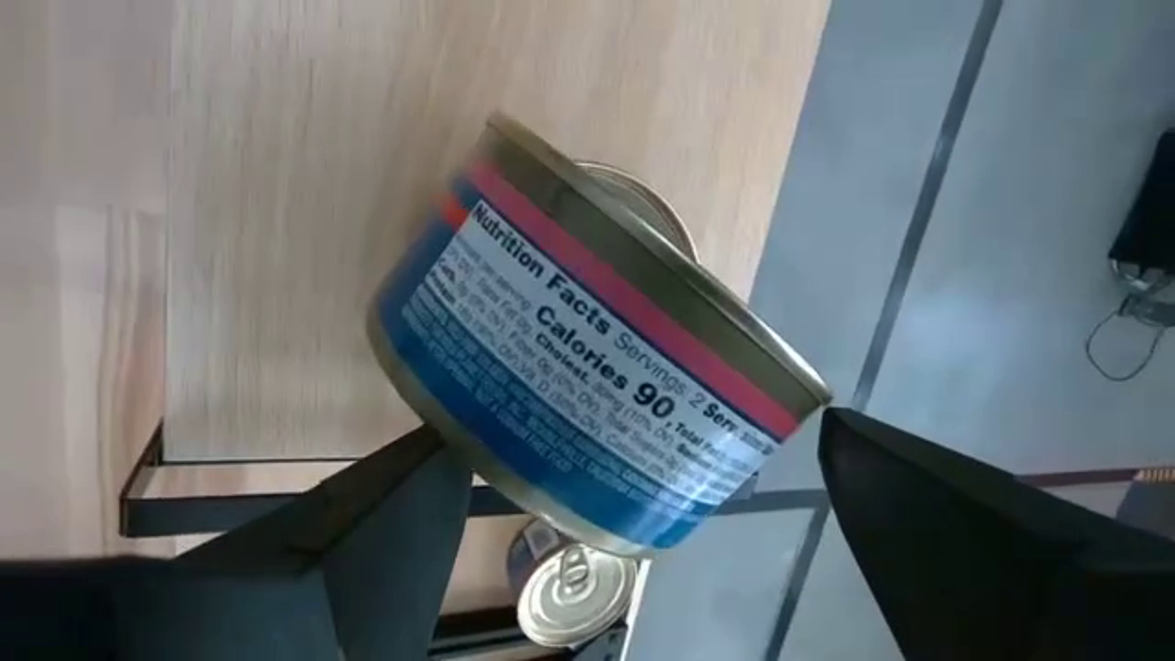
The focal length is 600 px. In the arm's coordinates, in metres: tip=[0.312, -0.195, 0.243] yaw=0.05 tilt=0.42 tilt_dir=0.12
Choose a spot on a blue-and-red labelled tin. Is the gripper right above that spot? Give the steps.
Blue-and-red labelled tin: pixel (590, 366)
Going straight down, the gripper lands at: (655, 431)
Offset right in the image: about -0.016 m
Offset up in the image: about 0.019 m
Image right, in the arm's axes = (cos(yaw), sin(yaw)) = (cos(0.05), sin(0.05)) = (0.999, 0.050)
Image up, in the arm's axes = (-sin(yaw), cos(yaw)) = (-0.050, 0.999)
Move = offset right * image right + offset up * image up = -0.016 * (0.999, 0.050) + 0.019 * (-0.050, 0.999) = (-0.017, 0.018) m
New position = tip + move = (0.312, -0.195) + (-0.017, 0.018) = (0.295, -0.177) m
Length of the move = sqrt((-0.017)^2 + 0.018^2) = 0.025 m
Lined up (within 0.02 m)? 0.025 >= 0.02, so no
